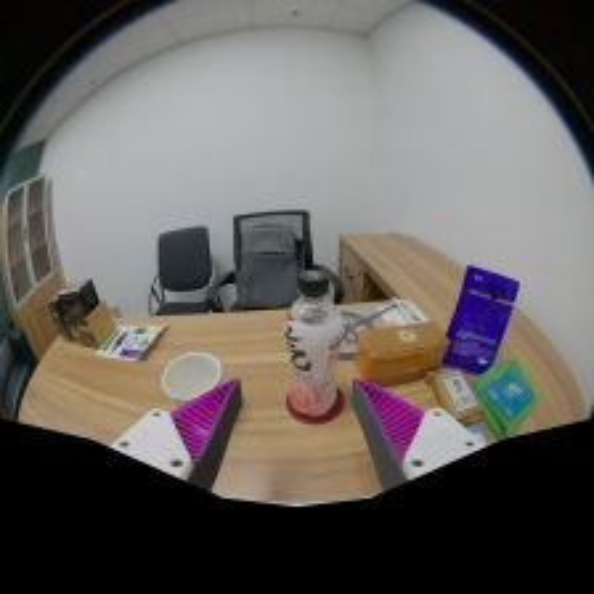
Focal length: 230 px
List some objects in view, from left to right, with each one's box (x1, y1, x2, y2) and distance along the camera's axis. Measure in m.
1. green and white packet: [95, 326, 167, 361], 0.457 m
2. black office chair: [148, 225, 215, 316], 1.314 m
3. white bowl: [162, 353, 223, 403], 0.312 m
4. black office chair: [207, 209, 345, 313], 1.079 m
5. gray backpack: [236, 225, 300, 310], 1.104 m
6. pink plastic bottle: [284, 270, 345, 424], 0.231 m
7. red round coaster: [286, 390, 345, 424], 0.318 m
8. wooden cabinet: [339, 241, 392, 302], 0.998 m
9. brown box: [355, 321, 448, 385], 0.315 m
10. small brown packet: [427, 369, 483, 424], 0.275 m
11. blue package: [443, 265, 520, 374], 0.301 m

